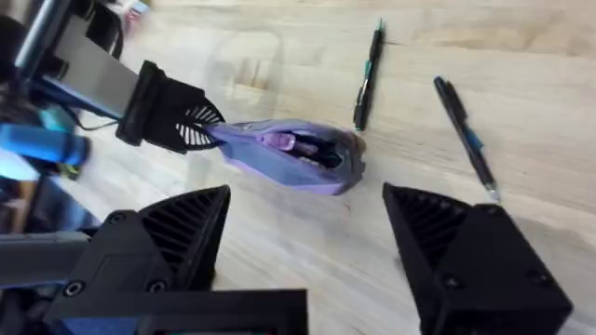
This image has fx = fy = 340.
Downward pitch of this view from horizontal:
53 deg
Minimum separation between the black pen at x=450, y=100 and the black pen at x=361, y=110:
0.077 m
